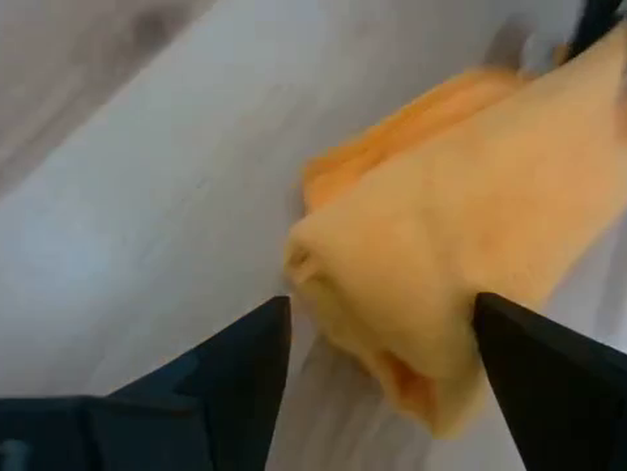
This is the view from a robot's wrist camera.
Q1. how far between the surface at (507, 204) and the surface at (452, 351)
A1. approx. 46 mm

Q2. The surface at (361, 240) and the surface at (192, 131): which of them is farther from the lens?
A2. the surface at (192, 131)

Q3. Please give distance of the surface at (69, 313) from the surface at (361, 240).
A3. approx. 78 mm

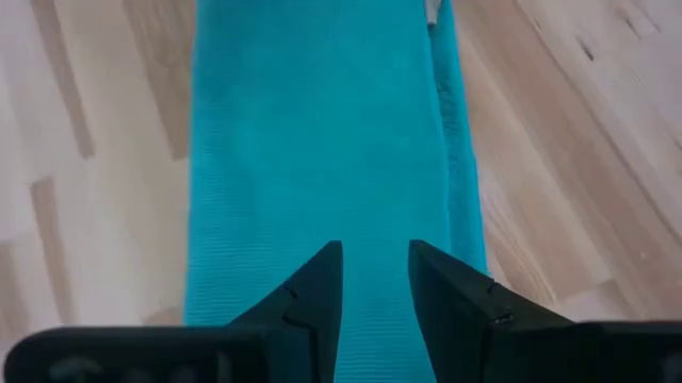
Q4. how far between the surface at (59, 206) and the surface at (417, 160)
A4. approx. 202 mm

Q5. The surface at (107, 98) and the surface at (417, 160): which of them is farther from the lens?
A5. the surface at (107, 98)

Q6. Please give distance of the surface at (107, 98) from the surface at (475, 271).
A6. approx. 227 mm

